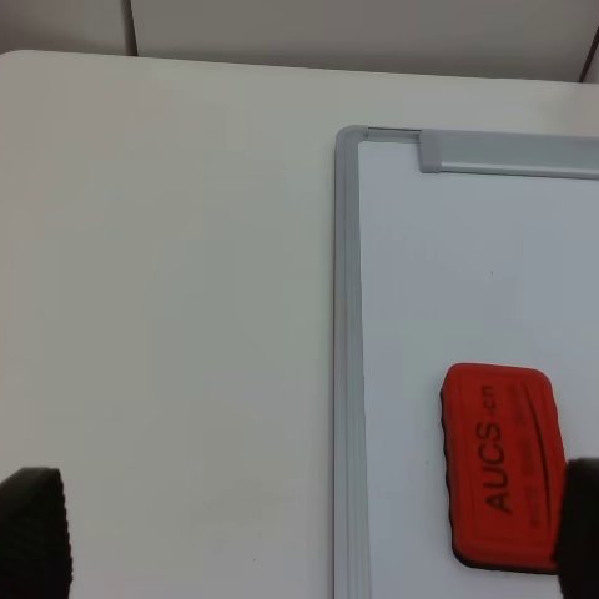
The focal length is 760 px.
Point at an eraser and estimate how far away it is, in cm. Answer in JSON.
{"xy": [502, 464], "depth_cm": 38.5}
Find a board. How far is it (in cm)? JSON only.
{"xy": [471, 276], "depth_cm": 49.6}
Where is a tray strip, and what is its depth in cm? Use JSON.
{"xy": [545, 154], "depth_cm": 57.3}
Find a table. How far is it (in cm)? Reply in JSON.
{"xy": [134, 276], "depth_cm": 48.8}
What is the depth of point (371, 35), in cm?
64.8
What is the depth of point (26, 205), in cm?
52.9
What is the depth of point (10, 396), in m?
0.427
